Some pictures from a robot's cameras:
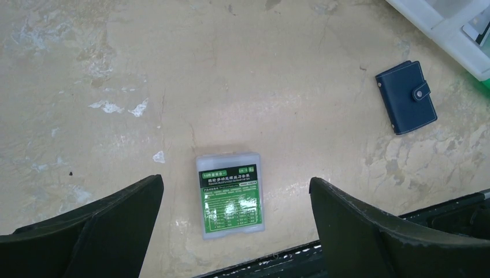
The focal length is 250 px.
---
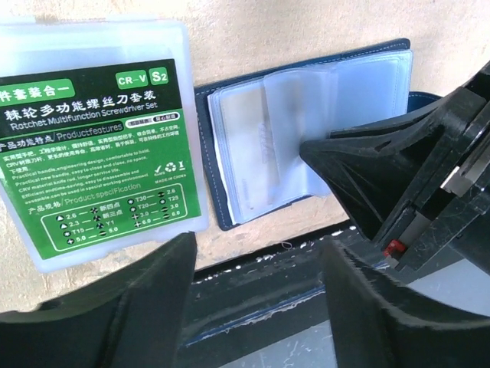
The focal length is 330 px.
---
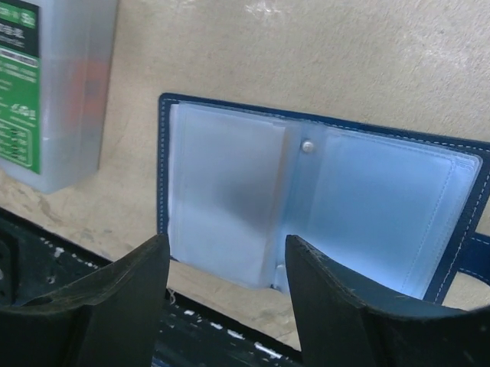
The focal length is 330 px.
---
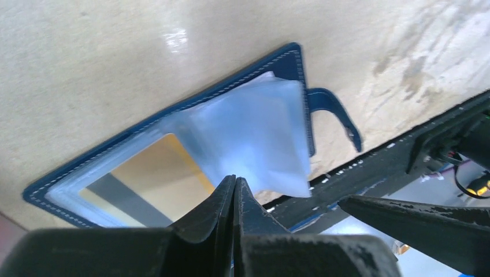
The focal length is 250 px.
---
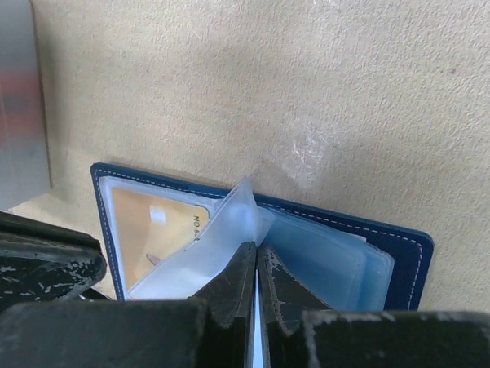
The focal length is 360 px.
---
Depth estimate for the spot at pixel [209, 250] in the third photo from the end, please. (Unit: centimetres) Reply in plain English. Somewhere near 19.3 centimetres.
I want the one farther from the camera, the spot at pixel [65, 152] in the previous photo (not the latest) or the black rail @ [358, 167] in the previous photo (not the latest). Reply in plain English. Probably the black rail @ [358, 167] in the previous photo (not the latest).
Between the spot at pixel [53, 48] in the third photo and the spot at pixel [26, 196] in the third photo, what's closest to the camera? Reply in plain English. Closer: the spot at pixel [53, 48] in the third photo
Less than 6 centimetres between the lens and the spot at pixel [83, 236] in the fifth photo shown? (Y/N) N
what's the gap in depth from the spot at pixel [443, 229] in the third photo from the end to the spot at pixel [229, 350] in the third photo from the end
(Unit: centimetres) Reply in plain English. That's about 7.4 centimetres.
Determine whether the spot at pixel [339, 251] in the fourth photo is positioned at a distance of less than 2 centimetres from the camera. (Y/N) N
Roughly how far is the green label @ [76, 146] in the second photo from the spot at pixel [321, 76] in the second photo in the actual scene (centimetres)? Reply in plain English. About 14.3 centimetres, straight-line.
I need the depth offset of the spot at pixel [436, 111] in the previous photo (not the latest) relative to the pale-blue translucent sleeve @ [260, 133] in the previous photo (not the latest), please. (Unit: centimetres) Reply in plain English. Around 13.1 centimetres, I think.
